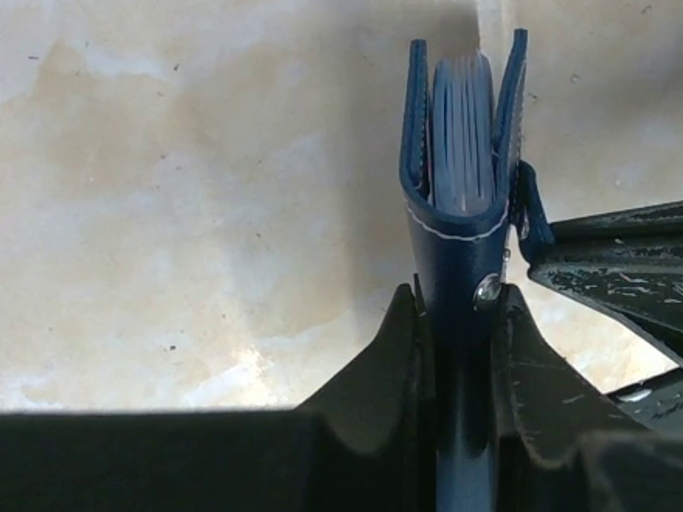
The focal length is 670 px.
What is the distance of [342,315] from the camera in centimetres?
20.5

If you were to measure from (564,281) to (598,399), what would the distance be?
0.09 metres

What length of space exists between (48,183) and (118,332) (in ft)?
0.15

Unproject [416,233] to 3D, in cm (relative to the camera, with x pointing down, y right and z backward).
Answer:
(-0.4, 1.2, -10.5)

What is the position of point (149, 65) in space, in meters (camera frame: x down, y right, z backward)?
(-0.043, -0.042, -0.157)

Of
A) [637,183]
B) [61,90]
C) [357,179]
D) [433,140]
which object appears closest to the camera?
[433,140]

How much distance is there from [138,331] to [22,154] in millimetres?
55

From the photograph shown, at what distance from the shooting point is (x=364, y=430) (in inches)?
2.93

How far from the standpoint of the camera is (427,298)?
112 mm

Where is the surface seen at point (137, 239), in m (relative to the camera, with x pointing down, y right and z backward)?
(-0.004, -0.049, -0.177)

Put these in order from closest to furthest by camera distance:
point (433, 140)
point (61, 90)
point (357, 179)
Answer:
point (433, 140) → point (61, 90) → point (357, 179)

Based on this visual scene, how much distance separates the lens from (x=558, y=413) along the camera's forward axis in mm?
76

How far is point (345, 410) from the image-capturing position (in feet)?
0.27

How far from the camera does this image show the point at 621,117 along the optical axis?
0.634 feet

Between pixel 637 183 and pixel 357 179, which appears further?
pixel 637 183

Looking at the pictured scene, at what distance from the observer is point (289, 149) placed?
17.4cm

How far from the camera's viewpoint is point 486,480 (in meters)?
0.14

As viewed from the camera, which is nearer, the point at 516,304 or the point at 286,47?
the point at 516,304

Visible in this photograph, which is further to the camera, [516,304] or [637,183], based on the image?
[637,183]

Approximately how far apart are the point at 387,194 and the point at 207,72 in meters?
0.06

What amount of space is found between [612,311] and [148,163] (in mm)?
122

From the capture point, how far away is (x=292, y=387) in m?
0.21

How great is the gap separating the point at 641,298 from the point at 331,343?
0.09m
